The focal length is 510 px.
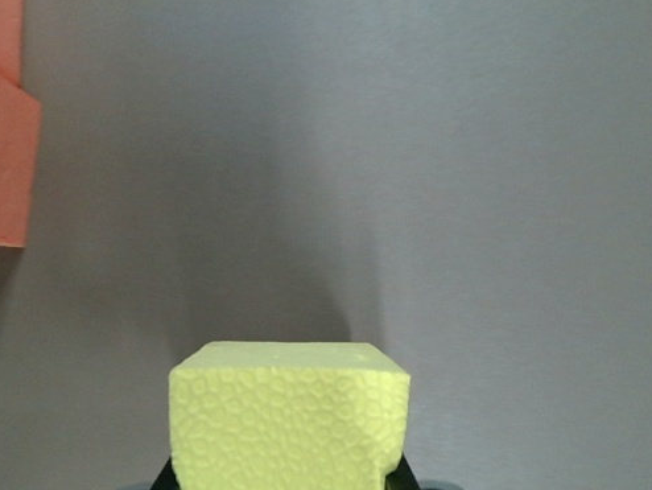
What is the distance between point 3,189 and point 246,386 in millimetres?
141

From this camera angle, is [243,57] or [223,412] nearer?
[223,412]

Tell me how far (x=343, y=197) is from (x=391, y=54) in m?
0.066

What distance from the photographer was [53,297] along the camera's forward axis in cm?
20.8

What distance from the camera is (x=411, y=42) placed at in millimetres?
224

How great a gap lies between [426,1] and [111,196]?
0.521 feet

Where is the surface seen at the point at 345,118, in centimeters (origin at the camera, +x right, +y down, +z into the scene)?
(0.8, -5.3, 21.9)

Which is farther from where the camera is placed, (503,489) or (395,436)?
(503,489)

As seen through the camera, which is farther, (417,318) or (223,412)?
(417,318)

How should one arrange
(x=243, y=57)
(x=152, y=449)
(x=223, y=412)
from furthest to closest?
1. (x=243, y=57)
2. (x=152, y=449)
3. (x=223, y=412)

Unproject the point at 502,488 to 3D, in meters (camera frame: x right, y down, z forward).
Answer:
(0.072, 0.099, 0.202)

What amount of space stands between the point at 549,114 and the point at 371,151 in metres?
0.079

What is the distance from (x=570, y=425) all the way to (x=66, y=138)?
242 millimetres

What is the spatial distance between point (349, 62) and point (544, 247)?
0.114 meters

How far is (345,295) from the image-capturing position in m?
0.210

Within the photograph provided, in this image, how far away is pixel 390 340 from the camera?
20.8 cm

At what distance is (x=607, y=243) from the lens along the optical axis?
21.4 centimetres

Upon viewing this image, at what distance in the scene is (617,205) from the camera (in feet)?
0.710

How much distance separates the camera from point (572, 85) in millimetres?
223

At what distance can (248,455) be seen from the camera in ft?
0.390

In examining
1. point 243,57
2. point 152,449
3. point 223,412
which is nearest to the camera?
point 223,412

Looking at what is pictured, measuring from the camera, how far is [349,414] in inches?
4.74

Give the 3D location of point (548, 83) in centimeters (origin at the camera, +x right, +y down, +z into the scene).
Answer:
(9.6, -6.9, 22.3)
